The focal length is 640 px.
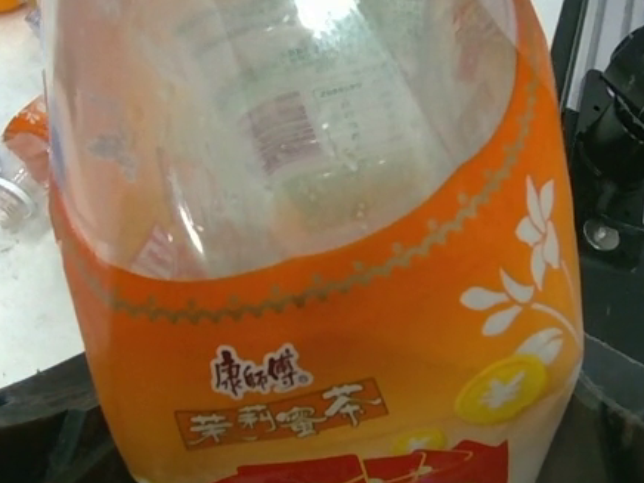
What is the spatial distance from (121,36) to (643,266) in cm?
48.6

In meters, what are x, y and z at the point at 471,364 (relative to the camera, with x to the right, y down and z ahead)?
(0.016, 0.013, 0.066)

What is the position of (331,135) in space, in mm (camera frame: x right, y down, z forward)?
(1, -11, 64)

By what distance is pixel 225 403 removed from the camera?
0.067 m

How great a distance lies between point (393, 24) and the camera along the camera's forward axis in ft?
0.220

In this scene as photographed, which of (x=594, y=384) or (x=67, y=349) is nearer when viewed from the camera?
(x=594, y=384)

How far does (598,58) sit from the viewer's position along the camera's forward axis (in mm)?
580

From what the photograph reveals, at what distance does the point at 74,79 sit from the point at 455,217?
1.75 inches

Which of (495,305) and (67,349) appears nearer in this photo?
(495,305)

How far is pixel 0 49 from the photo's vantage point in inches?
19.18

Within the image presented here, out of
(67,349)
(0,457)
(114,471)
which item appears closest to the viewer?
(0,457)

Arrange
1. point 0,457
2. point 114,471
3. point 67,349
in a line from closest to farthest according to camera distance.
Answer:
point 0,457
point 114,471
point 67,349

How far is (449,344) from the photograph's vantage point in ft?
0.211

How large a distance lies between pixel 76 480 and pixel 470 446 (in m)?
0.043

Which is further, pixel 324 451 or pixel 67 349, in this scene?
pixel 67 349

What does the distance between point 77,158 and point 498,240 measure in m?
0.045

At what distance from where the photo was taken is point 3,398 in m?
0.083

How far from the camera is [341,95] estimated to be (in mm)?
65

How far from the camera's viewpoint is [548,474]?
0.088 m

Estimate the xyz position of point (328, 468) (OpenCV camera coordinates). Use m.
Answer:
(0.001, 0.025, 0.073)

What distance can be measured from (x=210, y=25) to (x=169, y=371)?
0.036 m

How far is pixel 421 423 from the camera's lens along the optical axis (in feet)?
0.225

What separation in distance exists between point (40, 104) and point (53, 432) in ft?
1.312
